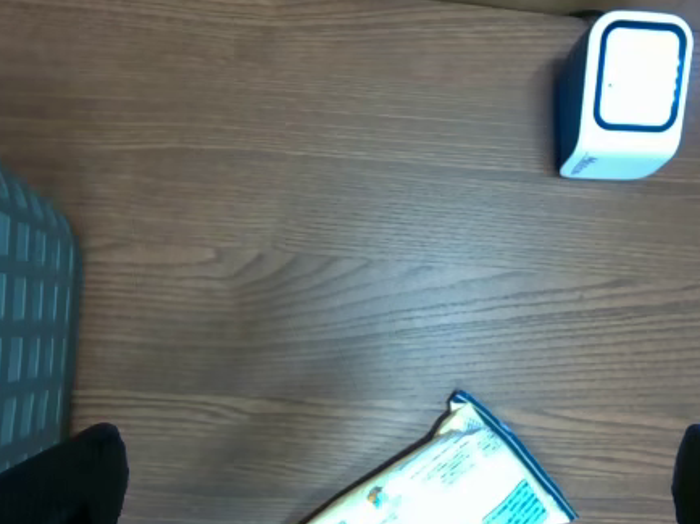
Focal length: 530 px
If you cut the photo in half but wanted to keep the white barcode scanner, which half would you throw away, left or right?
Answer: left
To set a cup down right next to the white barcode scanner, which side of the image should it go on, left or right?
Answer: right
